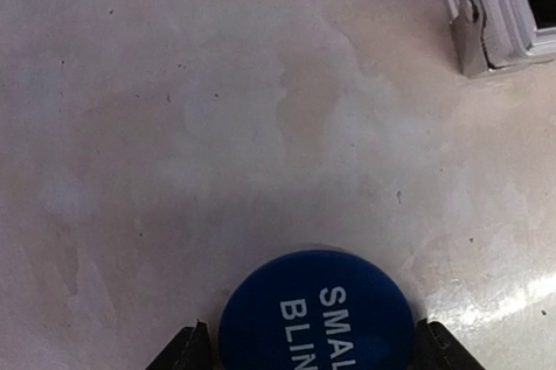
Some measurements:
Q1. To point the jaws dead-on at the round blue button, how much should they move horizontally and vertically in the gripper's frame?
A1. Adjust 0.1 centimeters right and 0.7 centimeters up.

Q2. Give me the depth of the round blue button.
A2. Its depth is about 9.1 centimeters.

